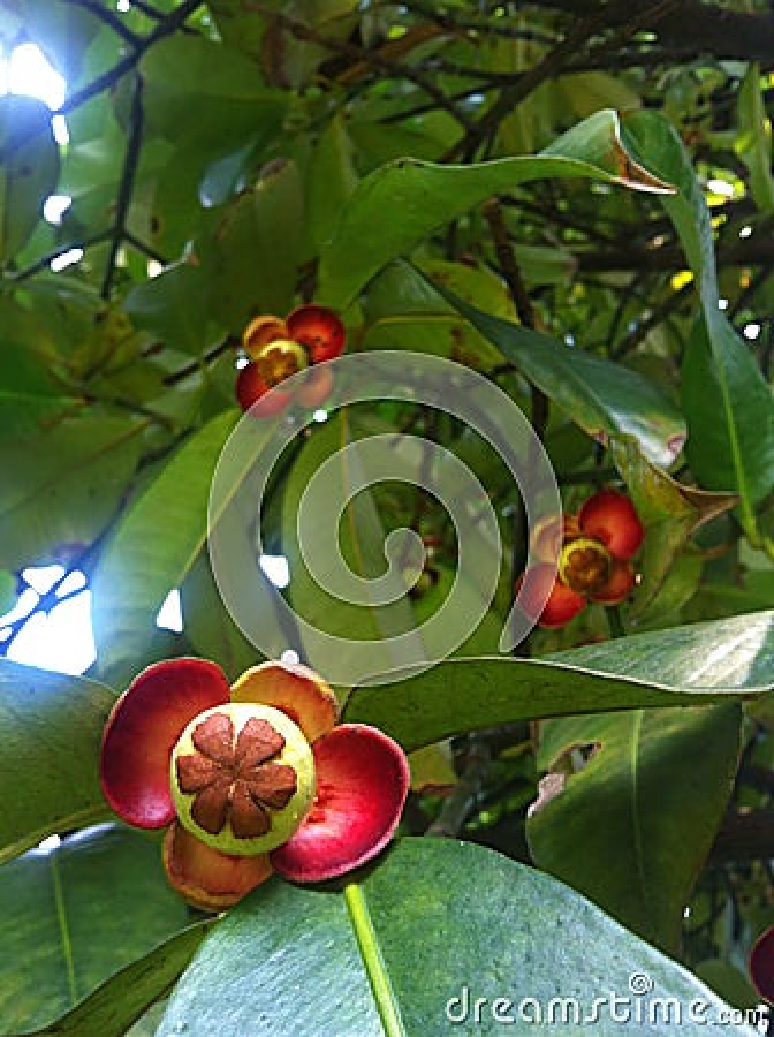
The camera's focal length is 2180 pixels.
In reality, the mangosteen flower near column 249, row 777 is 5.3 cm wide.
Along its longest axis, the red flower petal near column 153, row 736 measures 2.9 cm.
